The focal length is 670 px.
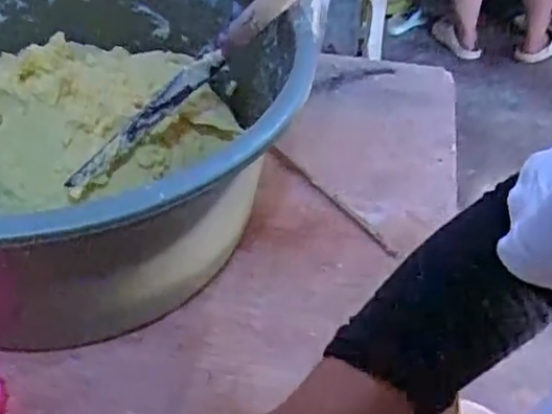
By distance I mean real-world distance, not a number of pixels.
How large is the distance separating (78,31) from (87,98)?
0.155 m

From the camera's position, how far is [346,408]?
371 mm

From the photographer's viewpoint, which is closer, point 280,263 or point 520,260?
point 520,260

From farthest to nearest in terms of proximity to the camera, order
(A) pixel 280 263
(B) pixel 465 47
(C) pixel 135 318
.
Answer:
1. (B) pixel 465 47
2. (A) pixel 280 263
3. (C) pixel 135 318

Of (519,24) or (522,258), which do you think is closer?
(522,258)

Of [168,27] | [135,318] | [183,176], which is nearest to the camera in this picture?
[183,176]

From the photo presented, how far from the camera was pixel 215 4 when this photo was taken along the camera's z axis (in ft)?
1.916

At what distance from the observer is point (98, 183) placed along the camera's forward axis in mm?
516

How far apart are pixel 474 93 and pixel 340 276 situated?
5.180 ft

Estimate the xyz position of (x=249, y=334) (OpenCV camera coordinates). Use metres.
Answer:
(-0.021, 0.095, 0.512)

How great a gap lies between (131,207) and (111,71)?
0.250 metres

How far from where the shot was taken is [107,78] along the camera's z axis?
564 mm

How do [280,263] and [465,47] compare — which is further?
[465,47]

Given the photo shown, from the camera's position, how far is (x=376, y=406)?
0.379 m

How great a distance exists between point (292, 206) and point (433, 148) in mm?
154

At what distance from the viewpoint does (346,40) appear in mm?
1322

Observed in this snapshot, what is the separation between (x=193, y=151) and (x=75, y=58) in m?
0.139

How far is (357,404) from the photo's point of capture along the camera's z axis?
0.374 m

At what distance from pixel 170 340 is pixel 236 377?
0.184ft

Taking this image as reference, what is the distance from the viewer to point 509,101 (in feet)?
6.603

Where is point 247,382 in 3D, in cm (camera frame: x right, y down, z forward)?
(-2.1, 12.3, 48.4)

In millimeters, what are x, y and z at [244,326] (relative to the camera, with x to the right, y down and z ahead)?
(-25, 90, 514)

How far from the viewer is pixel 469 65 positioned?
6.853 ft
